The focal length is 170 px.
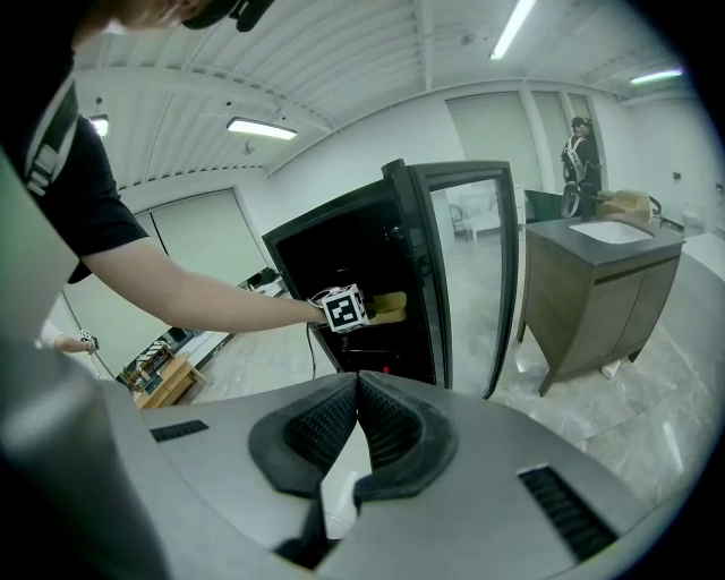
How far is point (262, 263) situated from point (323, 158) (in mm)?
2556

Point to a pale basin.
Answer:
(612, 231)

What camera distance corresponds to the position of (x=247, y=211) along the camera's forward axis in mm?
2971

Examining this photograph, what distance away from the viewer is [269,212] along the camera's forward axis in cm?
341.0

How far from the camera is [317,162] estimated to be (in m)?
3.027

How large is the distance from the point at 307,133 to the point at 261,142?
3.057 feet

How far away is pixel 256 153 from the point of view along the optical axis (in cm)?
253.1

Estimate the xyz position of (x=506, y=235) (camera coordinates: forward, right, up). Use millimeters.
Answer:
(386, 409, 147)

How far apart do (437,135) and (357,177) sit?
66.45 inches

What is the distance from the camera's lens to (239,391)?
1387mm

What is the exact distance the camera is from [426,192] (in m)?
0.212

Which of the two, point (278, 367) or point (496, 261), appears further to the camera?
point (278, 367)

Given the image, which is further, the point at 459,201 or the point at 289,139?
the point at 289,139

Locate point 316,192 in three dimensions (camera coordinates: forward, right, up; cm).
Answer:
(333.4, -96.3, 204.1)

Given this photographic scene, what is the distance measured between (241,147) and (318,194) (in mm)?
1757

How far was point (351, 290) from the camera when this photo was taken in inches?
12.58

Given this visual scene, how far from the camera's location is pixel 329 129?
2519 millimetres

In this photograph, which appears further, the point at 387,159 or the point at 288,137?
the point at 387,159
